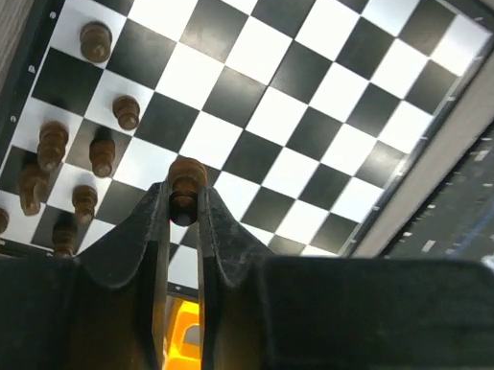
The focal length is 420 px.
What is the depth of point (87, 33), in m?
0.218
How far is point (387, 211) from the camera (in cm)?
34.3
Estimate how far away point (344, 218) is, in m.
0.315
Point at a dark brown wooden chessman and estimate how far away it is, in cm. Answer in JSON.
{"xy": [186, 171], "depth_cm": 15.1}
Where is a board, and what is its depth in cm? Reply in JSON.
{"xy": [302, 44], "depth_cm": 25.5}
